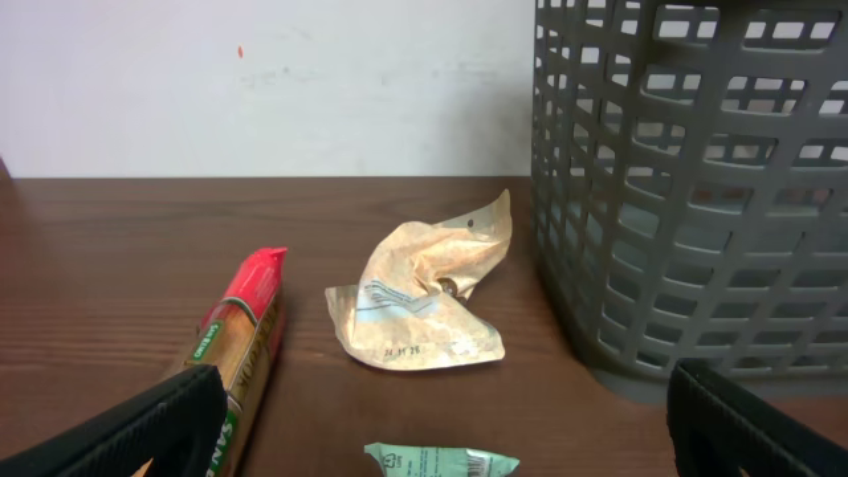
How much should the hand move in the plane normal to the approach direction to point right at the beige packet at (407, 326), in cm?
It's 1.3 cm left and 11.5 cm down in the gripper's frame.
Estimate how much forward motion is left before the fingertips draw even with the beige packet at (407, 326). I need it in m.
Around 0.173 m to go.
